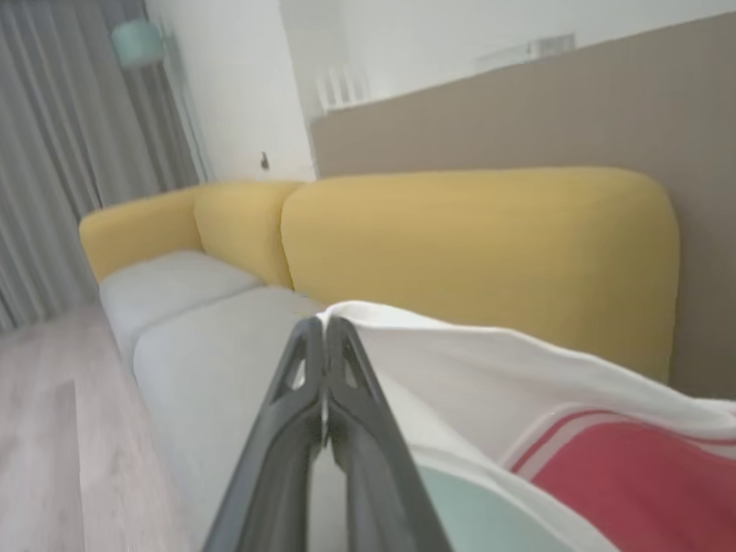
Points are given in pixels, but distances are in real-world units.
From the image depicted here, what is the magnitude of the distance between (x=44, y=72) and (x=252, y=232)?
7.506ft

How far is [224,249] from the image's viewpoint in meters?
2.208

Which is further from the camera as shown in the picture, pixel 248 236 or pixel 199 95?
pixel 199 95

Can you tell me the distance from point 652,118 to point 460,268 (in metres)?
0.419

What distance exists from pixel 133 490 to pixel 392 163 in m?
1.263

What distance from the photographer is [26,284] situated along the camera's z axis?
2.856m

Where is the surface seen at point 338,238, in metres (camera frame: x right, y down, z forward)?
(-0.085, -0.106, 1.266)

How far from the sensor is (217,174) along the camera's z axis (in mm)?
3003

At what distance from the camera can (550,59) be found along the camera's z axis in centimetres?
95.0

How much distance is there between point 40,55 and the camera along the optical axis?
2.754 m

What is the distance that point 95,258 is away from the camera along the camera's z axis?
2.372 meters

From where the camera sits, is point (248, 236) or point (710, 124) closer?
point (710, 124)

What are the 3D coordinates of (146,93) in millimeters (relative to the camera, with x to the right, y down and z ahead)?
(-1640, -1359, 3176)

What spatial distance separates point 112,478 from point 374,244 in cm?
105.1

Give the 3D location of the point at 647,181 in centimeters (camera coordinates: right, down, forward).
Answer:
(48.8, -16.6, 83.1)

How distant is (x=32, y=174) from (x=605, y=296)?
3459 mm

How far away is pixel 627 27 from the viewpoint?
3.503ft

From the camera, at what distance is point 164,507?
3.623 ft

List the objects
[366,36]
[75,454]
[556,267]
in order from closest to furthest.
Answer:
[556,267], [75,454], [366,36]

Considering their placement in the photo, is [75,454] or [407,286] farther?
[75,454]

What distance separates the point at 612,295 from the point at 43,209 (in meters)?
3.441

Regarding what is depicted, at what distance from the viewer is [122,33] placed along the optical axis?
8.413 ft

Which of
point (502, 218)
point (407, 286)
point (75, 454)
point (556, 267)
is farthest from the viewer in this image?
point (75, 454)
